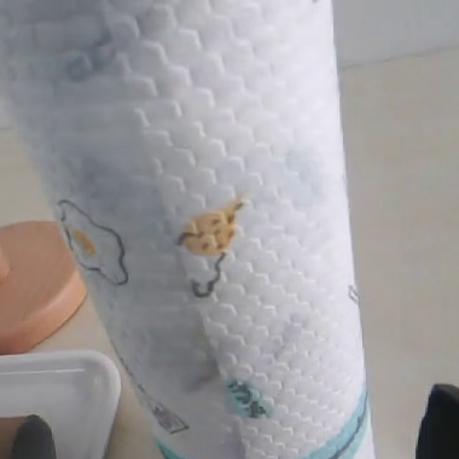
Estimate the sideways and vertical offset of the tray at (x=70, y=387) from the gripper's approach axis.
The in-plane displacement from the gripper axis to the tray at (x=70, y=387) amounts to 0.065 m to the left and 0.114 m down.
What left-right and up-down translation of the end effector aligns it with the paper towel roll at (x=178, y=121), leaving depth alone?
For the TCP to aim directly at the paper towel roll at (x=178, y=121), the required in-plane correction is 0.001 m to the left and 0.057 m up.
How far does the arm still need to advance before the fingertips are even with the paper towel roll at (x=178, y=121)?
In the pointing direction, the distance still to close between the jaws and the paper towel roll at (x=178, y=121) is 0.017 m.
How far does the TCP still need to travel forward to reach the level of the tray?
Along the tool axis, the tray sits beyond the tool tip by 0.196 m.
